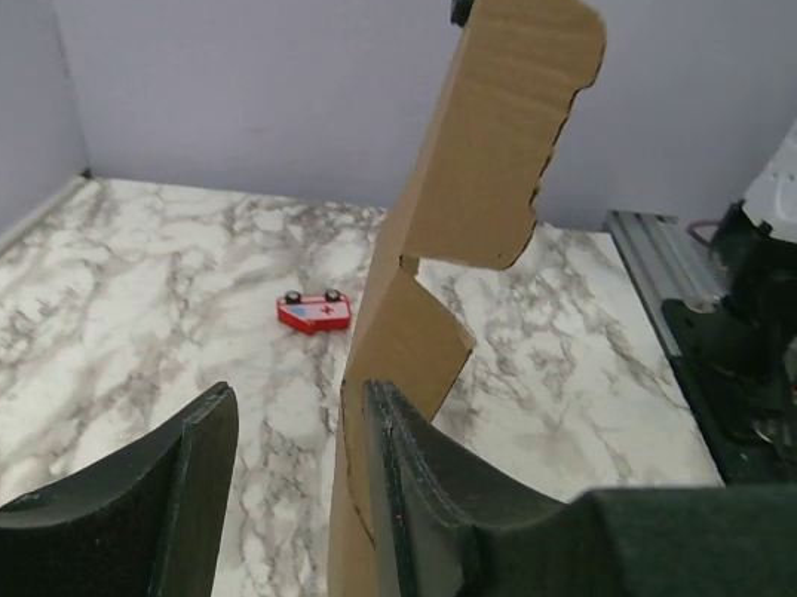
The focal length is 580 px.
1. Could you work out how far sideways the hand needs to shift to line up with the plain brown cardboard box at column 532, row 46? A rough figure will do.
right 6cm
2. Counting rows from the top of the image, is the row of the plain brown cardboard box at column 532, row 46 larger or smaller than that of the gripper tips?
smaller
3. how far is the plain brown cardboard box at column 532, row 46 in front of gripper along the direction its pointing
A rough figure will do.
6cm
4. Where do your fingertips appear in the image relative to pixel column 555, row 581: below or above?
above
